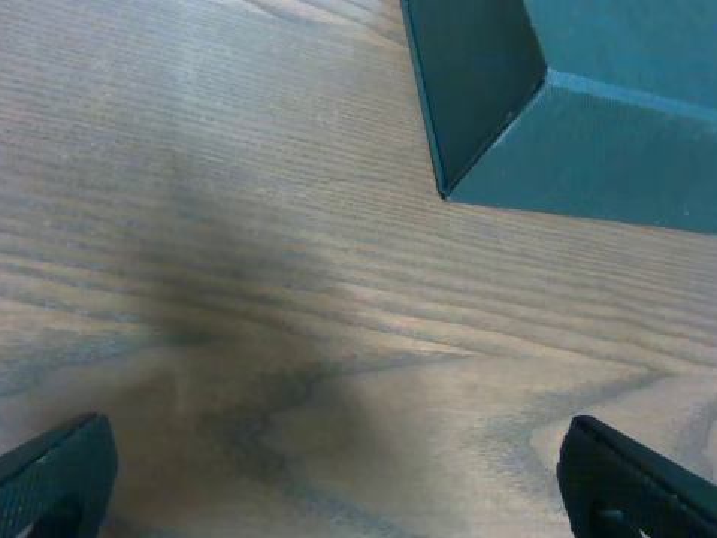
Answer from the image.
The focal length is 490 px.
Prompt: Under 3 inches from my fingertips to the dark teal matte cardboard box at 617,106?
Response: no

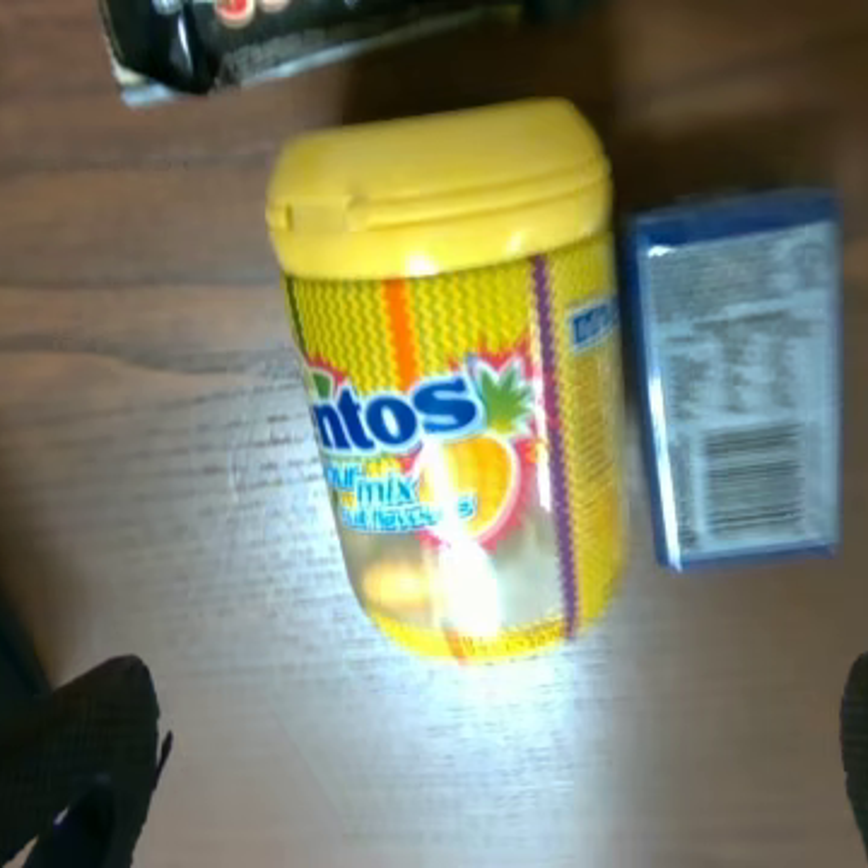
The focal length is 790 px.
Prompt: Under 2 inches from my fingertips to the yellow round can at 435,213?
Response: no

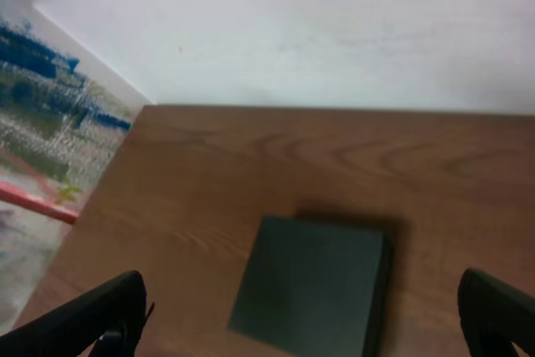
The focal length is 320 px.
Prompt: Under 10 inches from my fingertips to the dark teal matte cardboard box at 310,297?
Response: no

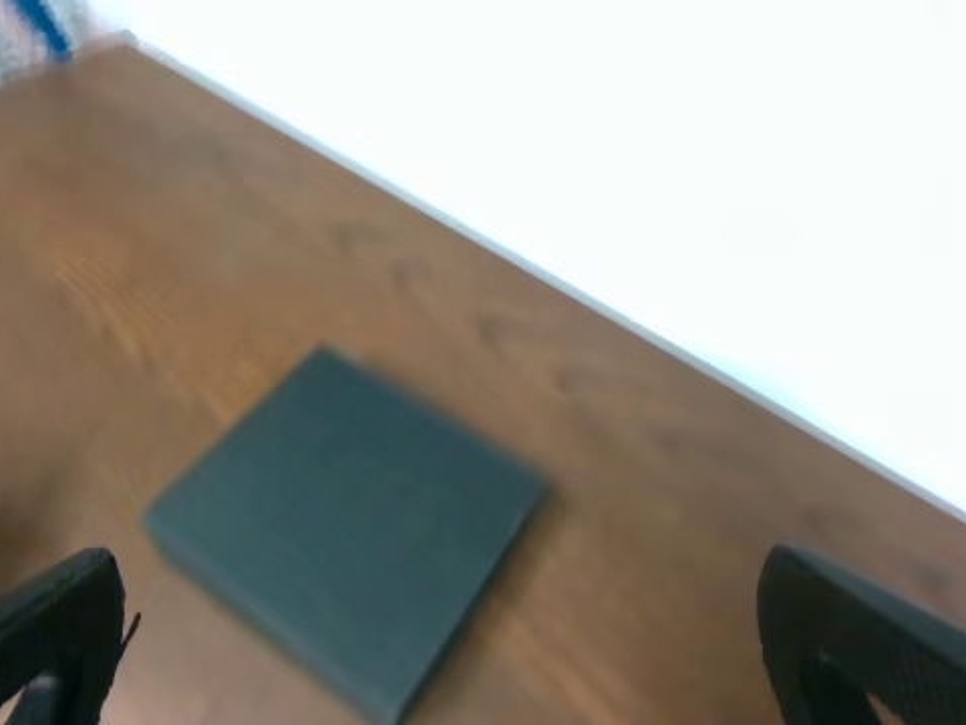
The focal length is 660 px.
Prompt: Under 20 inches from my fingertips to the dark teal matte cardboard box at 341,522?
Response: yes

